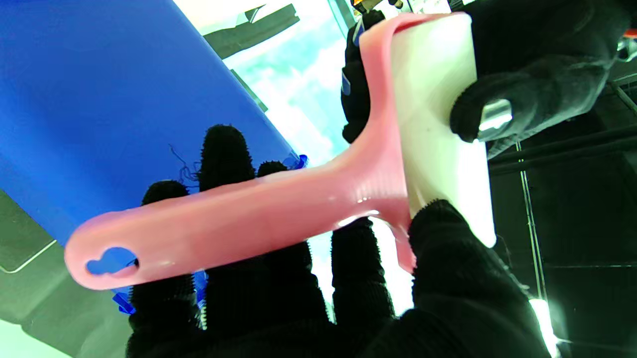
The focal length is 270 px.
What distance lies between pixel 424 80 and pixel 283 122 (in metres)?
0.630

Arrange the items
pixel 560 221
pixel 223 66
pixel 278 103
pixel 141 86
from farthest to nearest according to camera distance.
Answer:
pixel 560 221, pixel 278 103, pixel 223 66, pixel 141 86

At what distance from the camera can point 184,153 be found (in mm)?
223

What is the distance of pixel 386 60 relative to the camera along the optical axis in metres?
0.110

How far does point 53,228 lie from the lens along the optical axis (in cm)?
23.5

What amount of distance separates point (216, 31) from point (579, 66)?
68.0cm

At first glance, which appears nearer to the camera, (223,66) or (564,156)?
(223,66)

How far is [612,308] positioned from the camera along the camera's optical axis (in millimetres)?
1777

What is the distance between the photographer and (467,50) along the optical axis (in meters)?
0.114

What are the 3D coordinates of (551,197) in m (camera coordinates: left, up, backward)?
(-2.179, -0.135, -2.428)

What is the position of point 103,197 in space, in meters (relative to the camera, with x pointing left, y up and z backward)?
(0.140, -0.010, -0.182)

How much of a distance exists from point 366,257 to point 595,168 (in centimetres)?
332.3

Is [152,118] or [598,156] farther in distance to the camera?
[598,156]

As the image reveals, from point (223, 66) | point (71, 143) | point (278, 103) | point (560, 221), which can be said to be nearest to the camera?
point (71, 143)

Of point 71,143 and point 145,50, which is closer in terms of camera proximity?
point 71,143

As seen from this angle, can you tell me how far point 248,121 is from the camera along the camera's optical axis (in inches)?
11.20

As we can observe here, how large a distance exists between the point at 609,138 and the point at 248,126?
344.7 cm

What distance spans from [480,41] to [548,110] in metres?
0.064

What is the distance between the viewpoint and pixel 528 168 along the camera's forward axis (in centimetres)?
272.2

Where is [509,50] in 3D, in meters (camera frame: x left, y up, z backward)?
(-0.102, 0.067, -0.137)

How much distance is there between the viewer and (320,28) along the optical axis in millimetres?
914

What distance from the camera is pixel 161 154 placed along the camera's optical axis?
210 mm

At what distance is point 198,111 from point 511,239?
2.977 meters
